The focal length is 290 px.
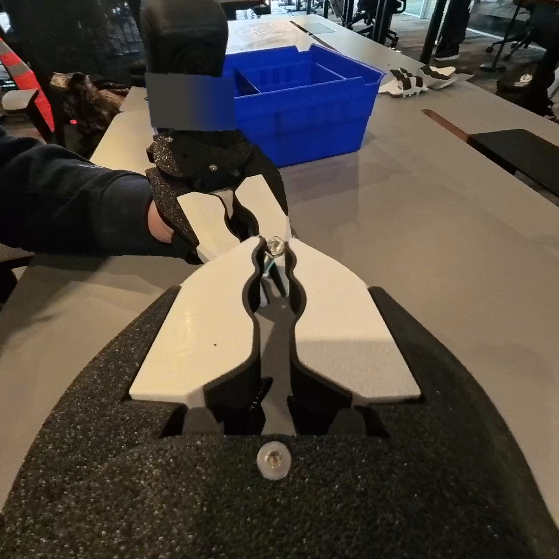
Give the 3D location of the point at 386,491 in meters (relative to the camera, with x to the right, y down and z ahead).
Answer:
(0.017, 0.033, 0.047)

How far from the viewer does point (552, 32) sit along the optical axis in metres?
2.978

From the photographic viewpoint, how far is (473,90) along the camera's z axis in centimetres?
58.4

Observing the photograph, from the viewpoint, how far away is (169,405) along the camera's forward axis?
0.204 ft

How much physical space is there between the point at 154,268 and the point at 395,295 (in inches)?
9.07

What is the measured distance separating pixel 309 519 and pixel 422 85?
2.402ft

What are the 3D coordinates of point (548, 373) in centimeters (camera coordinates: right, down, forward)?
(18.8, 6.5, 20.8)

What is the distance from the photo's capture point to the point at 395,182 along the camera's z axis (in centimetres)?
37.0

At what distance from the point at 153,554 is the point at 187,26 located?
19.4 centimetres

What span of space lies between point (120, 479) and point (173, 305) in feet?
0.153

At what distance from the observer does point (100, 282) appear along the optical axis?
273 millimetres

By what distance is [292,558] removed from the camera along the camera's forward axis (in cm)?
4.1

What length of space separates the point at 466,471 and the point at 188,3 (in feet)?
0.687

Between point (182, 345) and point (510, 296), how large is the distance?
0.932 ft

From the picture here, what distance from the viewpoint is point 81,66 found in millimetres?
1070

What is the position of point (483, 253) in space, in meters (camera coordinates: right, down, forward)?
(0.200, -0.027, 0.285)

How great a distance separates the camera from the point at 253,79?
1.555 feet

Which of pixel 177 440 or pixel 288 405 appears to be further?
pixel 288 405

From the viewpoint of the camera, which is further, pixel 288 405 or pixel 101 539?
pixel 288 405

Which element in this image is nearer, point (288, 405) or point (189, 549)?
point (189, 549)

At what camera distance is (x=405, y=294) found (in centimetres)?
25.5
